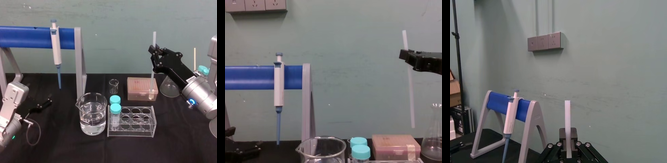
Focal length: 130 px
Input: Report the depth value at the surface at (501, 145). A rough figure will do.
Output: ~64 cm
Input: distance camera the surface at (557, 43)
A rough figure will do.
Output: ~75 cm
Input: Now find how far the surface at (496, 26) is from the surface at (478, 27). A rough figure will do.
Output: ~30 cm
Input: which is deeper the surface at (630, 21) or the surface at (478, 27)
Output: the surface at (478, 27)
